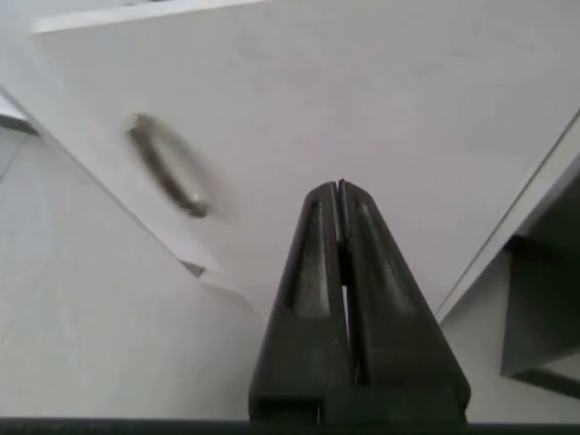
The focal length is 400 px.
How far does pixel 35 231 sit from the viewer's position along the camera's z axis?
113.1 centimetres

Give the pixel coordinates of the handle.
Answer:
[160,164]

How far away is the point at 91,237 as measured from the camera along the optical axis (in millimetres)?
1080

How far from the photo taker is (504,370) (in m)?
0.830

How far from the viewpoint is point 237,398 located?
0.833 meters

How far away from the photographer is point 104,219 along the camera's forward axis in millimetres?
1097

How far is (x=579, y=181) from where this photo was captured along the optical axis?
0.677 m

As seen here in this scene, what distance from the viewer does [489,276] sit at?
3.088 feet
